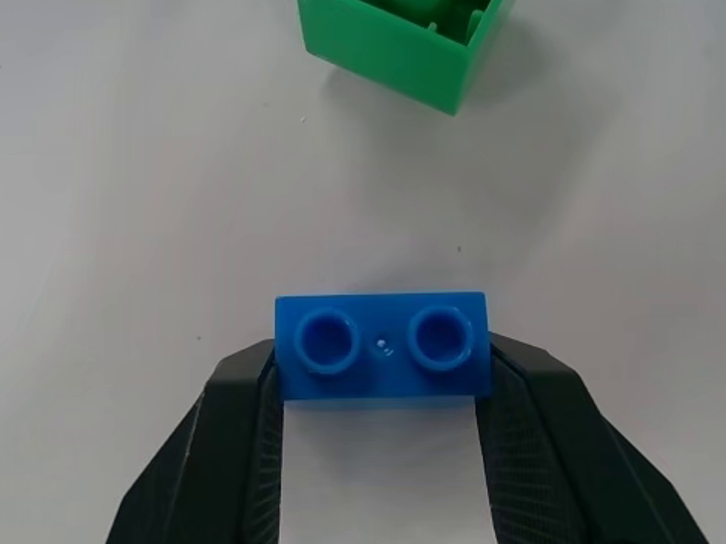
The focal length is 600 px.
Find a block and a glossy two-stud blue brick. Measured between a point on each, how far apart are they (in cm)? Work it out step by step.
Block: pixel (406, 29), depth ≈ 10.0 cm
Glossy two-stud blue brick: pixel (345, 345), depth ≈ 9.1 cm
Offset in the image plane ≈ 5.3 cm
Depth offset = 10.0 - 9.1 = 0.9 cm
Distance = sqrt(offset in the image plane^2 + depth offset^2) = sqrt(5.3^2 + 0.9^2) = 5.4 cm
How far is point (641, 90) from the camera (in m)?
0.12
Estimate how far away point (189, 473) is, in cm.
6.5
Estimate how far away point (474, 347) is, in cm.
8.9
